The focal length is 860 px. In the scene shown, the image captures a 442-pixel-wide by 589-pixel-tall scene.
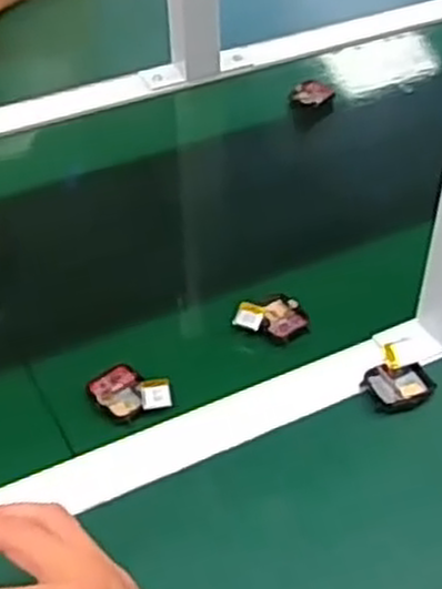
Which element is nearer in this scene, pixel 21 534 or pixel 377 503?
pixel 21 534

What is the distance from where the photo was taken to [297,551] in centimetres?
50.4

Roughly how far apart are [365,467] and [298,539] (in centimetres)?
6.7

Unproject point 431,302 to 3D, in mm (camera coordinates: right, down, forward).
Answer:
(151, 6, 610)

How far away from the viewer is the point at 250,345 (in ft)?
2.129

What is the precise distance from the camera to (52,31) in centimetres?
107.9

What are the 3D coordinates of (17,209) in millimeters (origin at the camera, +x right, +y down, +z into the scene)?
(-256, -106, 1106)

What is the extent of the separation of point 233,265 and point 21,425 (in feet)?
1.608

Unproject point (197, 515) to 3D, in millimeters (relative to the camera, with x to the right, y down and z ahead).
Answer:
(-15, 137, 523)

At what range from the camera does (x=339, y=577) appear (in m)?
0.490

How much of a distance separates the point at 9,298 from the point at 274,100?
488 mm

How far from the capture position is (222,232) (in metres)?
1.020

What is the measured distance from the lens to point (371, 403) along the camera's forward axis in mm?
580

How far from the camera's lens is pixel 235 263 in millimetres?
1029

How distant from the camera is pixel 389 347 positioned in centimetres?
60.0

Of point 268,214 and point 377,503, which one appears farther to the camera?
point 268,214

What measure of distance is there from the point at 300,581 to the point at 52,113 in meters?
0.548

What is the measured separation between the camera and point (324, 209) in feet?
3.072

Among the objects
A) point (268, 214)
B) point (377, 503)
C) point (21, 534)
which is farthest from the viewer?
point (268, 214)

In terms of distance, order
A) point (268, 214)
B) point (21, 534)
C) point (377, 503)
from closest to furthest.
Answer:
point (21, 534)
point (377, 503)
point (268, 214)

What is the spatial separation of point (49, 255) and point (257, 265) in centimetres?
28.6

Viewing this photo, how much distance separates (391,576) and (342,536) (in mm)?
37
